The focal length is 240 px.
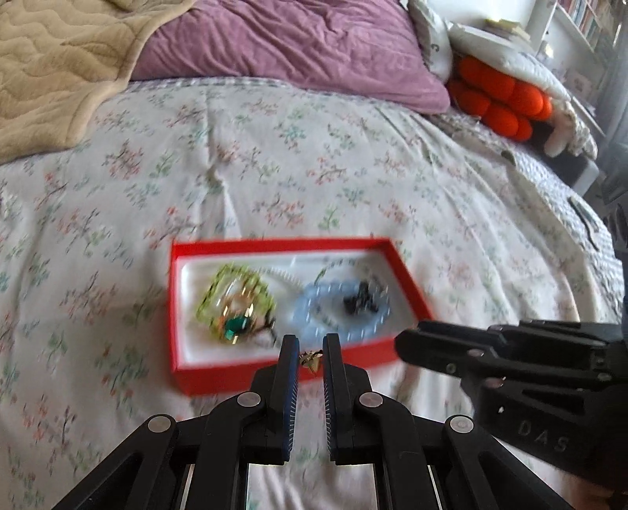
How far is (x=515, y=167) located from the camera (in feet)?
1.570

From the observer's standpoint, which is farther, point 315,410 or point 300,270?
point 300,270

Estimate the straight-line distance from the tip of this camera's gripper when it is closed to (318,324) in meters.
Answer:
0.068

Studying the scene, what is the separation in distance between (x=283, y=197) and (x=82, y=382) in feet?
0.908

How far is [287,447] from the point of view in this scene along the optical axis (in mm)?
65

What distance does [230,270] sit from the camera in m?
0.199

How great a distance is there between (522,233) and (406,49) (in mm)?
576

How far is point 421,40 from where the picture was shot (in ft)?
2.033

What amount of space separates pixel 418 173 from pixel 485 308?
0.791ft

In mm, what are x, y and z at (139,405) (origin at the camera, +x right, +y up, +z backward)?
(-119, -97, -152)

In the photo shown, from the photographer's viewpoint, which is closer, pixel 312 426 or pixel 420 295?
pixel 312 426

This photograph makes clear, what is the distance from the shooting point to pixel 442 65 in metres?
0.660

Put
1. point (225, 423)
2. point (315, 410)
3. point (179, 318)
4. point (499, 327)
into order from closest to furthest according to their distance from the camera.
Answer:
1. point (225, 423)
2. point (499, 327)
3. point (179, 318)
4. point (315, 410)

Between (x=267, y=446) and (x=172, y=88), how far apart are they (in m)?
0.521

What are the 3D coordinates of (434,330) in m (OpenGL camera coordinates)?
(0.066, -0.037, -0.147)

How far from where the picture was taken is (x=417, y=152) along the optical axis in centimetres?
44.9

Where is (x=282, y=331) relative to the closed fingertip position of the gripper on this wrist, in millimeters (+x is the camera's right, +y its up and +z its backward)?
(-21, -10, -54)

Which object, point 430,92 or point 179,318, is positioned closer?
point 179,318

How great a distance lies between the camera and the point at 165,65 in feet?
1.389

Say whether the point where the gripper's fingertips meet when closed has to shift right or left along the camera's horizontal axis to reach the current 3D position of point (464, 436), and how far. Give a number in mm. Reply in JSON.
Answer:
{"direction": "right", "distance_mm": 39}

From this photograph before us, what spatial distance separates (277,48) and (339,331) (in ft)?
1.958

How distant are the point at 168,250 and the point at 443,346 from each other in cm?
23.0

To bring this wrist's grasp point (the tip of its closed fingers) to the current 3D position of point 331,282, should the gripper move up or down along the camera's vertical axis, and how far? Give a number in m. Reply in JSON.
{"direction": "up", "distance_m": 0.021}

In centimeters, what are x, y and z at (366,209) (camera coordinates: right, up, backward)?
(6.4, 6.7, -34.7)

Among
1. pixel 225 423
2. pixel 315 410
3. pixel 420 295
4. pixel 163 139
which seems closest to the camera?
pixel 225 423

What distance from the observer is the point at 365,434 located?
68 millimetres

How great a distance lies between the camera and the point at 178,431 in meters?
0.064
